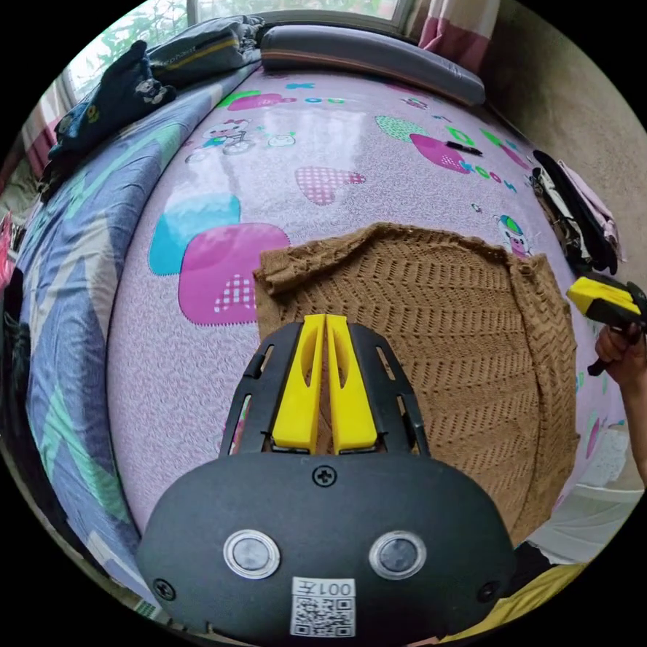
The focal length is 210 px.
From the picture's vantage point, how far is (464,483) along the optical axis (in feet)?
0.132

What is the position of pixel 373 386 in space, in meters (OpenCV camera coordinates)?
(0.020, 0.026, 0.081)

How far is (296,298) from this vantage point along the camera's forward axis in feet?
0.603

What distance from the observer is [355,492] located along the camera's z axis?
43 mm

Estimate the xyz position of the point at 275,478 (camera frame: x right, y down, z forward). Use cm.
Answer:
(-1.4, 4.2, 4.6)

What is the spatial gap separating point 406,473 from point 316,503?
26 mm

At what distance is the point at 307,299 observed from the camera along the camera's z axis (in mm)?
185

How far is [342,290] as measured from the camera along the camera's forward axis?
7.48 inches

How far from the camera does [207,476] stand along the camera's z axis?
0.044m

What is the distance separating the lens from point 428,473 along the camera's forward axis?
44 millimetres

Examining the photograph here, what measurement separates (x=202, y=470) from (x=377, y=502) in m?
0.050

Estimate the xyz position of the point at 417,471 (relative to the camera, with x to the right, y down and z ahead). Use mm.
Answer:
(26, 42, 45)

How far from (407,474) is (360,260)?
188 mm

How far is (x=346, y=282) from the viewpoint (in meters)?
0.192

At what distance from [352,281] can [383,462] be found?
6.50 inches

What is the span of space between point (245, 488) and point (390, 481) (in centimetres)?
3.9

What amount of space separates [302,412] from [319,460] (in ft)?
0.077

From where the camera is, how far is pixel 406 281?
0.649ft
